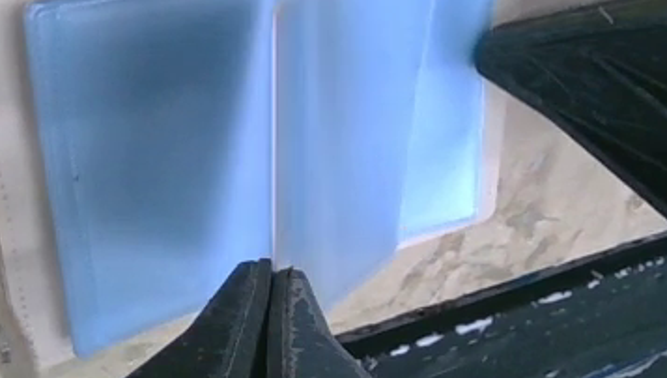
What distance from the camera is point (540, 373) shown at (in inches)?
14.27

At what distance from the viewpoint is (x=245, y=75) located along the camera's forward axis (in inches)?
7.85

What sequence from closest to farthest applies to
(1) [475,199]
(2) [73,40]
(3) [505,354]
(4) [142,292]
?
(2) [73,40], (4) [142,292], (1) [475,199], (3) [505,354]

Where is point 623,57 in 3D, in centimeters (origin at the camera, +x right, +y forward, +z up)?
(7.6, 21.1, 3.5)

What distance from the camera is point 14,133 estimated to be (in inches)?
7.05

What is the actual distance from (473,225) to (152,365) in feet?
0.666

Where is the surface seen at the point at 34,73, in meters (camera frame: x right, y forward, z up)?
(-0.065, 0.173, 0.025)

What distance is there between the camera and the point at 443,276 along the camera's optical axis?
0.298 metres

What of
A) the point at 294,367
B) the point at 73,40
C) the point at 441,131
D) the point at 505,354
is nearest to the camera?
the point at 294,367

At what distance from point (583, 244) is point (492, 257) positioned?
0.184ft

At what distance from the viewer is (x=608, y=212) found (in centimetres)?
34.0

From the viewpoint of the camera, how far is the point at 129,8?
176 millimetres

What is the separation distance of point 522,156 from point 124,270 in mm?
149

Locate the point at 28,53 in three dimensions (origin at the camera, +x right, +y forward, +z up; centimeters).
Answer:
(-6.6, 17.0, 2.9)

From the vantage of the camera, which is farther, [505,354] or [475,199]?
[505,354]

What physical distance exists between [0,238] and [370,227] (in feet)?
0.369

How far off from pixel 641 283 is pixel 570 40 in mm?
199

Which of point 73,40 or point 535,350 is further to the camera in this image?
point 535,350

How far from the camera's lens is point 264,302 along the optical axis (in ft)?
0.392

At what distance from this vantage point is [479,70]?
0.241m

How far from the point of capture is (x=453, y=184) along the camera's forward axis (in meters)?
0.263

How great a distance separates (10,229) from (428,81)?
12.2 cm

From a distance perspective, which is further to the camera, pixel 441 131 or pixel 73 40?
pixel 441 131
